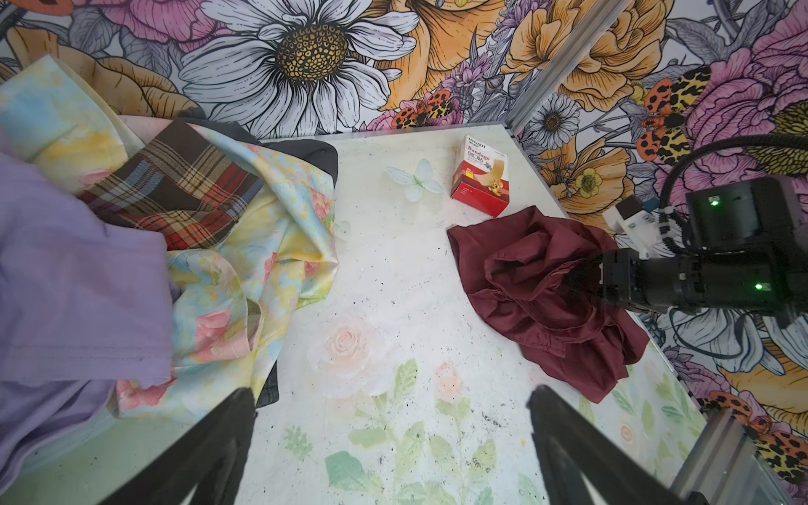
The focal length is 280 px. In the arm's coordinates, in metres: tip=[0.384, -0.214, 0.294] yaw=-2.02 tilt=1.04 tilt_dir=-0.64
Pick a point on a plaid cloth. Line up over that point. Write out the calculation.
Plaid cloth: pixel (178, 192)
Going straight down, the gripper lands at: (314, 422)
Error right in the image ~ -0.169 m
Error up in the image ~ 0.188 m
Image right, in the arm's axes = (cos(yaw), sin(yaw)) = (cos(-2.02), sin(-2.02)) = (-0.434, -0.901)
Image up, in the arm's axes = (-sin(yaw), cos(yaw)) = (0.901, -0.434)
Move = error right * image right + error up * image up = -0.169 * (-0.434, -0.901) + 0.188 * (0.901, -0.434) = (0.243, 0.071) m
New position = tip + move = (0.384, -0.214) + (0.243, 0.071) = (0.627, -0.143) m
Length of the move = sqrt(0.243**2 + 0.071**2) = 0.253 m
Lined up before the move (within 0.02 m)? 0.253 >= 0.02, so no
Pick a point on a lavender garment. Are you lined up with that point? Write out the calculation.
Lavender garment: pixel (85, 293)
Going straight down, the gripper lands at: (314, 422)
Error right in the image ~ -0.178 m
Error up in the image ~ 0.071 m
Image right, in the arm's axes = (cos(yaw), sin(yaw)) = (cos(-2.02), sin(-2.02)) = (-0.434, -0.901)
Image up, in the arm's axes = (-sin(yaw), cos(yaw)) = (0.901, -0.434)
Move = error right * image right + error up * image up = -0.178 * (-0.434, -0.901) + 0.071 * (0.901, -0.434) = (0.141, 0.130) m
New position = tip + move = (0.384, -0.214) + (0.141, 0.130) = (0.525, -0.084) m
Length of the move = sqrt(0.141**2 + 0.130**2) = 0.192 m
Lined up (within 0.02 m)? 0.192 >= 0.02, so no
